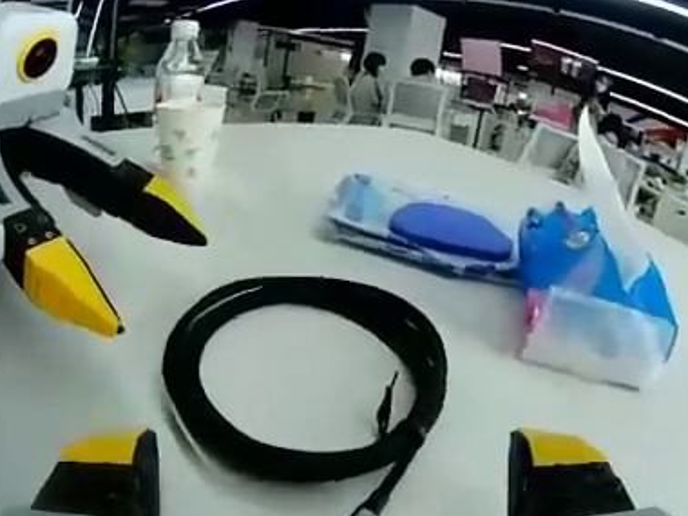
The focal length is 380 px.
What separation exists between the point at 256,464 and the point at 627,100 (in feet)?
19.78

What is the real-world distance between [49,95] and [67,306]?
0.415ft

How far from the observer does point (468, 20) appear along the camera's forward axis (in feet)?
15.20

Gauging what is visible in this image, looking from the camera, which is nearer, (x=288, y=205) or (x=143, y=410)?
(x=143, y=410)

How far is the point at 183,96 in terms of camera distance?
14.35 inches

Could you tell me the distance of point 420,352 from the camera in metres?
0.18

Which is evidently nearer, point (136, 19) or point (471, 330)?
point (471, 330)

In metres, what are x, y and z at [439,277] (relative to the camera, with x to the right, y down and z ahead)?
(0.070, 0.014, 0.274)

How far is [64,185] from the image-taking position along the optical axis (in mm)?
180

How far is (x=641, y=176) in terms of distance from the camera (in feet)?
6.50

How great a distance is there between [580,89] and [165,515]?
4325 mm

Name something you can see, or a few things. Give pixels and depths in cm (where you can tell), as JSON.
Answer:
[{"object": "blue flat packet", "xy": [424, 227], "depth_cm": 32.2}, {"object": "paper cup", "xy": [189, 143], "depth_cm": 32.9}, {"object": "coiled black cable", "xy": [305, 399]}, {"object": "blue tissue pack", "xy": [600, 299], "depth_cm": 17.6}]

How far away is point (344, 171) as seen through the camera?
515mm

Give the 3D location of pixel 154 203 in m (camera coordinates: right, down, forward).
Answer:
(-0.106, -0.031, 0.196)

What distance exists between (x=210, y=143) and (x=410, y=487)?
0.33m

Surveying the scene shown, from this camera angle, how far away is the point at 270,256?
26.6cm

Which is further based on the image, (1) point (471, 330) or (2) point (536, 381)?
(1) point (471, 330)

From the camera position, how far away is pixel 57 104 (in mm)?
163
